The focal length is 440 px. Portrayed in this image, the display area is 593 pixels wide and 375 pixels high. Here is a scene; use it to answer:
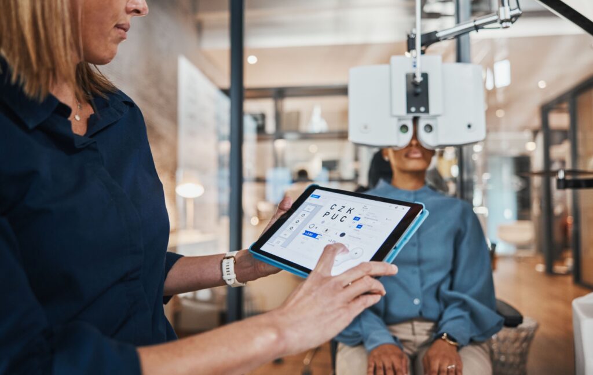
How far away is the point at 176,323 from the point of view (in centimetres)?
281

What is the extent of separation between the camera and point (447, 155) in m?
2.43

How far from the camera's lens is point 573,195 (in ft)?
7.66

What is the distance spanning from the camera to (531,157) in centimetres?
245

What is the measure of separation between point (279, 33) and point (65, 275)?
8.78 ft

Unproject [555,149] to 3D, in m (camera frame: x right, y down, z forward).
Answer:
(1.40, -0.21, 2.39)

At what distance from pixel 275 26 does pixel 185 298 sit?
1.88 metres

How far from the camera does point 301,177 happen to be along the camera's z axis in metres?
2.95

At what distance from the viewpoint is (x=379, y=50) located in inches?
112

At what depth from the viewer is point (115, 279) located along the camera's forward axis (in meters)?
0.64

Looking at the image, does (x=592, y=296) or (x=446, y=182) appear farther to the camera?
(x=446, y=182)

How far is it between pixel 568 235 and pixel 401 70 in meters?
1.71

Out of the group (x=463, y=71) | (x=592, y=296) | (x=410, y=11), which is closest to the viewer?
(x=592, y=296)

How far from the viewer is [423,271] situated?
1.40 metres

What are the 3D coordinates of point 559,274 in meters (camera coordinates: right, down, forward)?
(1.41, 0.47, 2.38)

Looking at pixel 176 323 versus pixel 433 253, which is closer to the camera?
pixel 433 253

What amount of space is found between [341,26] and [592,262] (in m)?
2.04

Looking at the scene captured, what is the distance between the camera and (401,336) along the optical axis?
137cm

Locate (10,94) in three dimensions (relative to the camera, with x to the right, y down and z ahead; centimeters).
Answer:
(-37, -12, 57)

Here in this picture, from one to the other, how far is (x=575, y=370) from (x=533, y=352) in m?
1.38

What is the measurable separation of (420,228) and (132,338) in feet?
3.28

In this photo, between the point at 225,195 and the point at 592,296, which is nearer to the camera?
the point at 592,296

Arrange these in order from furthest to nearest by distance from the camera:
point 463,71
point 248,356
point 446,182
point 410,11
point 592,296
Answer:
point 410,11 → point 446,182 → point 463,71 → point 592,296 → point 248,356
